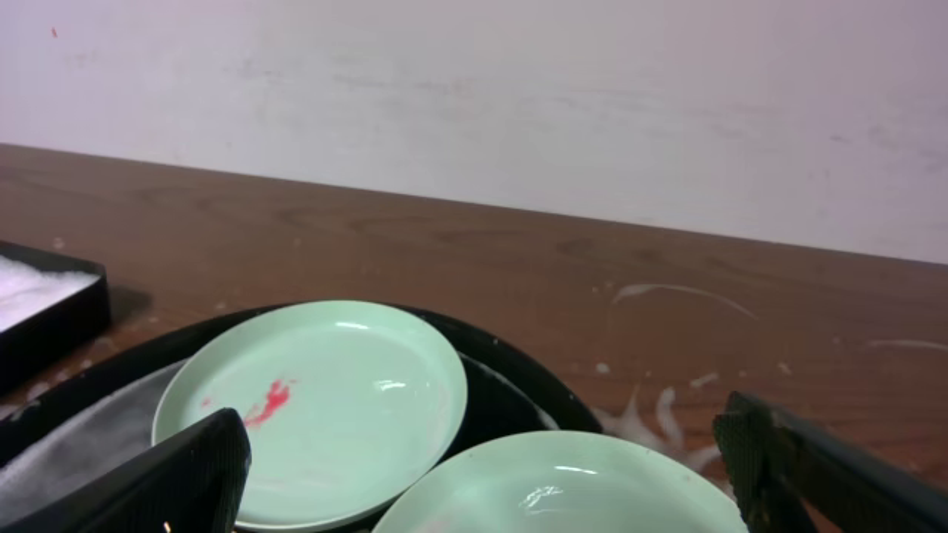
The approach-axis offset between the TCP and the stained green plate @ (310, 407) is 17.0cm.
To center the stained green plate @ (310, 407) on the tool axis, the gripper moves 10.4cm to the left and 14.1cm down.
